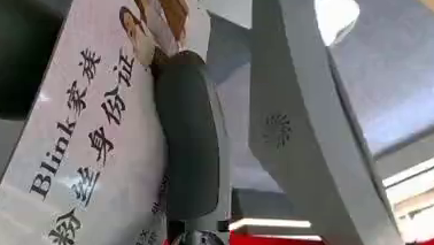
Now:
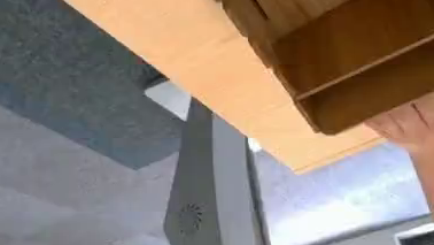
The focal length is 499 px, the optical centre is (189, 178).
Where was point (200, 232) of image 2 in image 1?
[293, 144]
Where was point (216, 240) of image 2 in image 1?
[313, 149]
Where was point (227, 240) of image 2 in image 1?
[326, 147]
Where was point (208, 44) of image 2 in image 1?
out of view
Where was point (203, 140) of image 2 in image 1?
[277, 41]
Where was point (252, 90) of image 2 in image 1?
out of view
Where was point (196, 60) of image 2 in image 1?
out of view
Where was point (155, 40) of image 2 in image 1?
out of view
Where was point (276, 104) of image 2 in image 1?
out of view
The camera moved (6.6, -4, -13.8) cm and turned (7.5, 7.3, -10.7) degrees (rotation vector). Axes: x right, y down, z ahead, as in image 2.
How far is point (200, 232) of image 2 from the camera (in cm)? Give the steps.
Same point in image 1: (293, 144)
Lens distortion: small
With the camera's turn undone = (293, 144) rotated by (-7.5, -7.3, 10.7) degrees = (227, 223)
Disparity in x = 227 - 200 = 27 px
Pixels from centre = 227 - 189 = 38 px
Depth = (focal length · move right - pixels from centre · move ahead) / disparity = (499 · 6.6 - 38 · (-13.8)) / 27 = (3293.4 - (-524.4)) / 27 = 3817.8 / 27 = 141.4 cm
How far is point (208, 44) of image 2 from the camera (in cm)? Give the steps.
Same point in image 1: out of view, so can't triangulate
Depth by eye ≈ 44.0 cm
